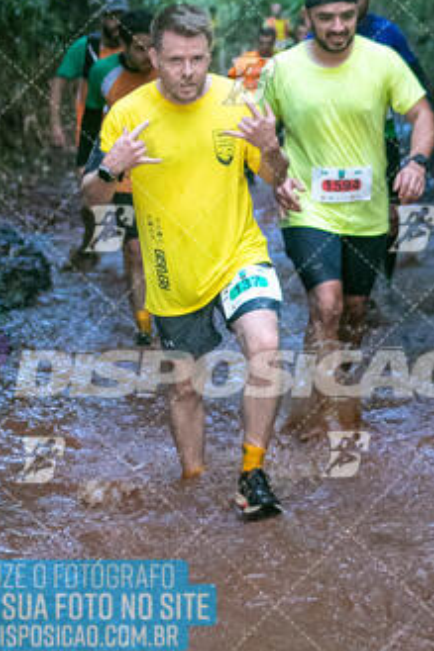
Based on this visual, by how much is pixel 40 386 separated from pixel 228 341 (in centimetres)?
152

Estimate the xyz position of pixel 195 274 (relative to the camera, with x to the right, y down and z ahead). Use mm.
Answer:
(-86, -203, 4815)

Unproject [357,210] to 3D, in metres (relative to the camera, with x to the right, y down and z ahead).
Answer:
(0.66, -0.54, 5.72)

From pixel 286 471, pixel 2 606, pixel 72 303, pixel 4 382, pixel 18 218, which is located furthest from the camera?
pixel 18 218

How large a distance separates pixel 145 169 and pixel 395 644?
6.59 feet

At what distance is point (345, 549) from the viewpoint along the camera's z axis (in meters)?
4.57

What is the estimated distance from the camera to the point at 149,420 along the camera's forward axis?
627 cm

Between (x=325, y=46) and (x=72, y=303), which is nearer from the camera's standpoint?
(x=325, y=46)

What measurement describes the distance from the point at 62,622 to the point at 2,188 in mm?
7756

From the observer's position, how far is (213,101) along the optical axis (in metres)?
4.75

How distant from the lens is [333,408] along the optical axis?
242 inches

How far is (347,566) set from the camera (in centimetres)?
443

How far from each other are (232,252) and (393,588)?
4.76ft

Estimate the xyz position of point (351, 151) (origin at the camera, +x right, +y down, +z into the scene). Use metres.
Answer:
(0.62, -0.80, 5.59)

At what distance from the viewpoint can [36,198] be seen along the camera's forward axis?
1235 centimetres

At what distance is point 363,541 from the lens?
15.2 feet

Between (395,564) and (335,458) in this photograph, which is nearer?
(395,564)

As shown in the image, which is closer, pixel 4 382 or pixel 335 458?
pixel 335 458

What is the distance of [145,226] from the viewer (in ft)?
16.0

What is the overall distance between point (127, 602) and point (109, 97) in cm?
362

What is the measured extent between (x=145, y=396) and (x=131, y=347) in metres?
0.85

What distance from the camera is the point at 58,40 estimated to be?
12922mm

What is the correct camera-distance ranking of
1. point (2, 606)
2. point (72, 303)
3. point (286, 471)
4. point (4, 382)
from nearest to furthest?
1. point (2, 606)
2. point (286, 471)
3. point (4, 382)
4. point (72, 303)
